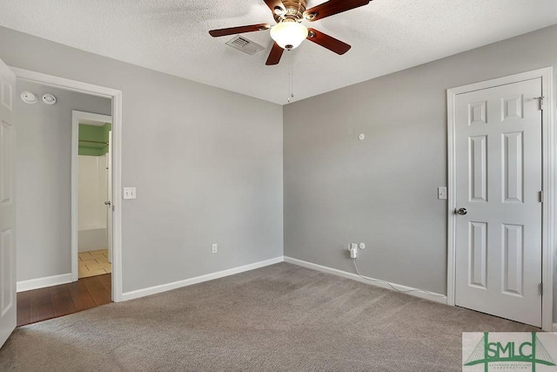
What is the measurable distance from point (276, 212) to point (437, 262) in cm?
225

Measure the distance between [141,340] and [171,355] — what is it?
359 millimetres

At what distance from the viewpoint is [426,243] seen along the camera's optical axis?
9.62 feet

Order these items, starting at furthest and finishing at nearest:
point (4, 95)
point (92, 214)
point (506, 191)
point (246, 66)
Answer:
point (92, 214), point (246, 66), point (506, 191), point (4, 95)

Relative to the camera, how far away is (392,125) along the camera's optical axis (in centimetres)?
319

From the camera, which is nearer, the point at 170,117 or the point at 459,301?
the point at 459,301

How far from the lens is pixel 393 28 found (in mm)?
2264

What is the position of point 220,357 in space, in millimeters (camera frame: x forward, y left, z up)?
(1940, 399, -1182)

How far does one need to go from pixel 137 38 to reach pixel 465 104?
3.04 m

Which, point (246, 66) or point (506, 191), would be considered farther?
point (246, 66)

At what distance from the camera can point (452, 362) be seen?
187 centimetres

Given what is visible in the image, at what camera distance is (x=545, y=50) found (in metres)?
2.27

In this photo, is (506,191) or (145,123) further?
(145,123)

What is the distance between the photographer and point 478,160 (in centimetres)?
260

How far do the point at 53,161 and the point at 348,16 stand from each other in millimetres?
3619

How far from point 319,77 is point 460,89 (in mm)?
1429

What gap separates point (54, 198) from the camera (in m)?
3.40

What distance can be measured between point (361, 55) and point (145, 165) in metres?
2.48

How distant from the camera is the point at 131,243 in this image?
2.94 metres

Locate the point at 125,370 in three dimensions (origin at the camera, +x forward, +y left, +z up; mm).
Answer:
(1812, 983, -1187)

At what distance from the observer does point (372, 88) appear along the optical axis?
3346mm

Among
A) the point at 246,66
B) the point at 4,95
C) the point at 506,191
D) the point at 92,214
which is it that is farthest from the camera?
the point at 92,214

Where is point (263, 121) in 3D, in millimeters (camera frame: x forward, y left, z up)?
(4176, 226, 955)
